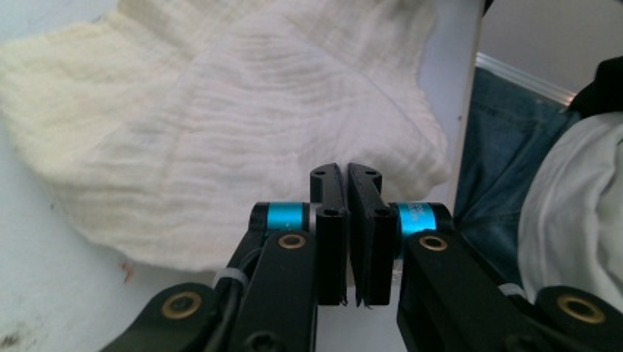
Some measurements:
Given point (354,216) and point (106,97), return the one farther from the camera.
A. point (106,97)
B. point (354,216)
A
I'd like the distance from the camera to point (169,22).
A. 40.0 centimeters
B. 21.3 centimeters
B
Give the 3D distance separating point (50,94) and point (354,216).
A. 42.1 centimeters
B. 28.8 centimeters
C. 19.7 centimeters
C
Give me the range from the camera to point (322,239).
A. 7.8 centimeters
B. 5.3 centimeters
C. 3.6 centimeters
A
